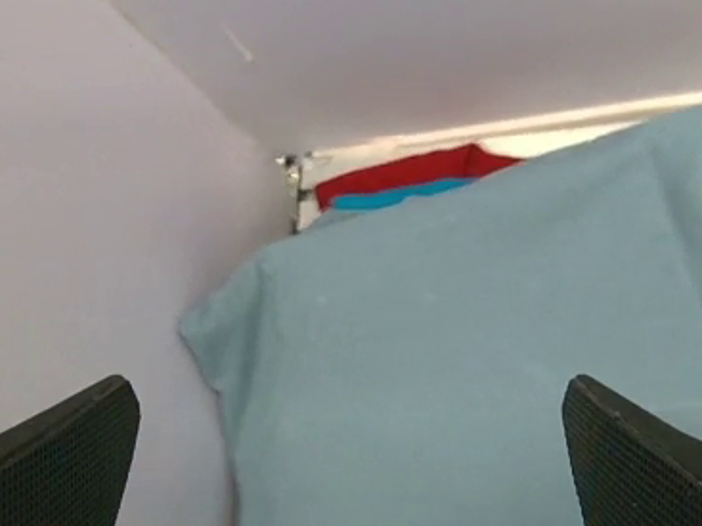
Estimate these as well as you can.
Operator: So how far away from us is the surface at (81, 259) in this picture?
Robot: 32.3 cm
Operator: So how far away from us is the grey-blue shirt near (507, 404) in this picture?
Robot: 34.5 cm
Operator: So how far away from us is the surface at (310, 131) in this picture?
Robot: 47.0 cm
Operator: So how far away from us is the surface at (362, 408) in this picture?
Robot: 37.0 cm
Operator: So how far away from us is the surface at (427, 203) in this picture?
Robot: 37.8 cm
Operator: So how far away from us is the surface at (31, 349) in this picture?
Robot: 29.2 cm
